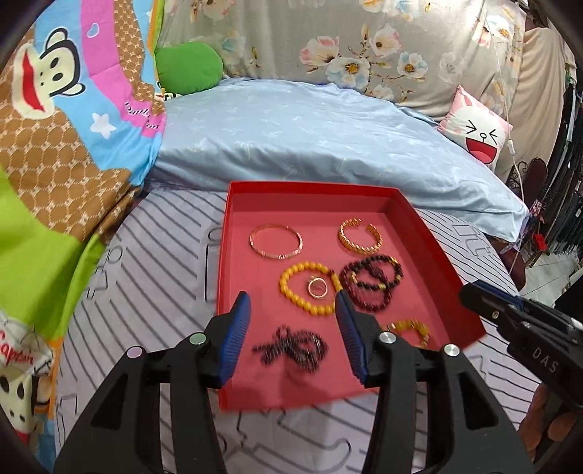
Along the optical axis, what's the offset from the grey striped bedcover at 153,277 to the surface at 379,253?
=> 0.064 m.
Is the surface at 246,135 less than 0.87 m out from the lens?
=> Yes.
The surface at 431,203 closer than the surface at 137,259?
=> No.
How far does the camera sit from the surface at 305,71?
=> 0.872 m.
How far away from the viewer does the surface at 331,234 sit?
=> 0.284 m.
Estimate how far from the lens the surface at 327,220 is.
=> 0.302 m.
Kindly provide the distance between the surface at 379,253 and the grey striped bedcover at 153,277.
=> 0.272 m.
